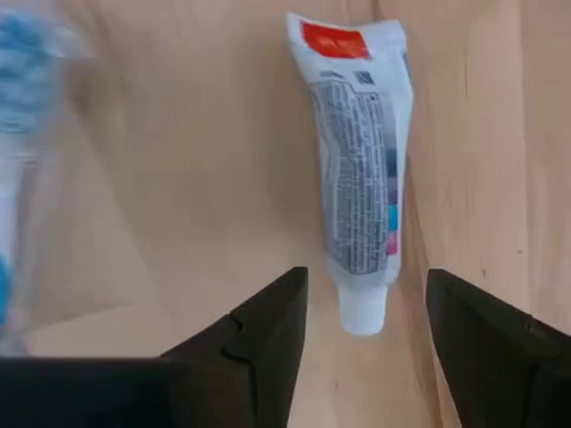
(1) To keep a tool well away from the white tube at [350, 58], on which side of the toothbrush at [12, 89] should it wait, left or right in the image?
Solution: left
(2) For a person standing where the camera is and facing the same way, which hand, right or left, is farther from the toothbrush at [12, 89]?
Solution: right
